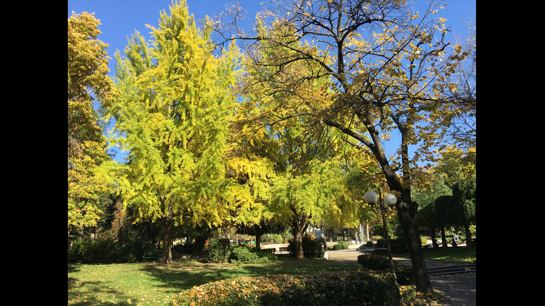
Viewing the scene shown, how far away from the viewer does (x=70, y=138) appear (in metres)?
12.2

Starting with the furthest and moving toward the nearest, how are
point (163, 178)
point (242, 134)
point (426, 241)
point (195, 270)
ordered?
point (426, 241) → point (195, 270) → point (163, 178) → point (242, 134)

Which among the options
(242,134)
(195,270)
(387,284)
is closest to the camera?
(387,284)

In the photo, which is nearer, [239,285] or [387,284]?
[239,285]

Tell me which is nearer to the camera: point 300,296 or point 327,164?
point 300,296

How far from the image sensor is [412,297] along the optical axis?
8.05m

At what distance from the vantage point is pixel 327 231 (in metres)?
61.4

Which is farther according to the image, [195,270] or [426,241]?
[426,241]

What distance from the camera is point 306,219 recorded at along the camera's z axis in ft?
66.3

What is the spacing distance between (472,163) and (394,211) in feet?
38.3

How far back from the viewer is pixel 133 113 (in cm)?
1295

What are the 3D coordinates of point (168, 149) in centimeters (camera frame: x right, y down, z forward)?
(-480, -15, 1451)

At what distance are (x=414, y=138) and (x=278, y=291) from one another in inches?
234

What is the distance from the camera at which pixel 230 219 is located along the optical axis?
16688mm

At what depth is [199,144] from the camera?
567 inches

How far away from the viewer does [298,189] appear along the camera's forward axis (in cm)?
1567

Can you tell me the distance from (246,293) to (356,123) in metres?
5.50

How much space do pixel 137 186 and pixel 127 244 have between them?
12.3 metres

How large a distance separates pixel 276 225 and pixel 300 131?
9.67 m

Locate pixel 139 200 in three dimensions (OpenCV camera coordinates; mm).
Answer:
(-5108, 1842, 12148)

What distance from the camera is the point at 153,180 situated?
12.6 m

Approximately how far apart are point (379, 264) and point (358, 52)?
7494 millimetres

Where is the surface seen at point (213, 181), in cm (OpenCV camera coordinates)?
(-232, 114, 1248)
